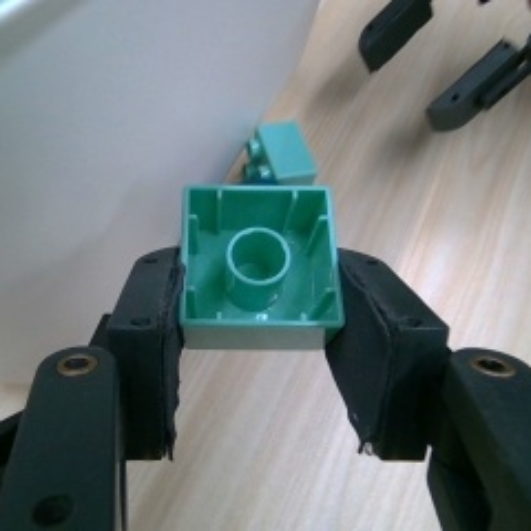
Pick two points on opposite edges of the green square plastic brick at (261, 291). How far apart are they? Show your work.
Actual size ≈ 3.3 cm
Opposite edges: (261, 186), (261, 348)
Apparent size = 348 − 186 = 162 px
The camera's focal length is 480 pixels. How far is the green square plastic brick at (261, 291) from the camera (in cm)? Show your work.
Distance from the camera = focal length × actual size ÷ apparent size = 480 × 3.3 ÷ 162 = 9.8 cm
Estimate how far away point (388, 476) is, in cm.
17.8
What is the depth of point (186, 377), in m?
0.190
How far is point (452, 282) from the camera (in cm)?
22.1
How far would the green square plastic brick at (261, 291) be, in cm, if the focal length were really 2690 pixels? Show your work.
Distance from the camera = focal length × actual size ÷ apparent size = 2690 × 3.3 ÷ 162 = 54.8 cm
